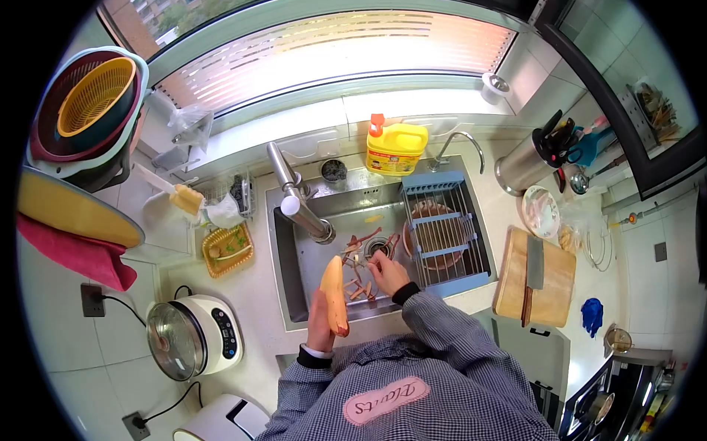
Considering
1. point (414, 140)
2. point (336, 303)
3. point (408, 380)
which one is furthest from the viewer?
point (414, 140)

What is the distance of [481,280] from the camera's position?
60.3 cm

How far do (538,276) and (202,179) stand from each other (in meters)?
1.252

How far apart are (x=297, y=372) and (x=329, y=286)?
181 millimetres

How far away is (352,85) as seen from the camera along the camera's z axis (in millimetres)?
607

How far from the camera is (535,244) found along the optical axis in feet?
2.058

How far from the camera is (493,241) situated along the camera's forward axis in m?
0.631

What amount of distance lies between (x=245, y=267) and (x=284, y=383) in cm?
37.9

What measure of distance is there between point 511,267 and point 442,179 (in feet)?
1.206

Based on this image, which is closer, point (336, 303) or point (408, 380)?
point (408, 380)

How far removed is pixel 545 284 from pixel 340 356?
70.7cm

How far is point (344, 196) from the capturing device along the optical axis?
30.52 inches

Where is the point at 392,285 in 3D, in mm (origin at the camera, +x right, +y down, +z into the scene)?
(83, 140, 477)

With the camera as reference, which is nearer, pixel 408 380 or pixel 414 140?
pixel 408 380

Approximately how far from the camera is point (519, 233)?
61.0 centimetres

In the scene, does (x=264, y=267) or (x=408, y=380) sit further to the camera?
(x=264, y=267)

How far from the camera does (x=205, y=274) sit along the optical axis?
2.017ft

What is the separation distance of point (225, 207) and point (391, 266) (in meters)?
0.490

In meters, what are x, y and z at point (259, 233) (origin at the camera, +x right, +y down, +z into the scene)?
(-0.292, 0.039, 0.670)

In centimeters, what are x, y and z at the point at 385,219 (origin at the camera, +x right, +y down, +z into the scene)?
(12.2, -0.4, 86.4)

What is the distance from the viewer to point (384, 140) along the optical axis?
521mm

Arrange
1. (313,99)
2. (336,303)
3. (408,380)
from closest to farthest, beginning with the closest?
(408,380)
(336,303)
(313,99)

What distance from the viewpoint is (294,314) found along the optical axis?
0.620 meters
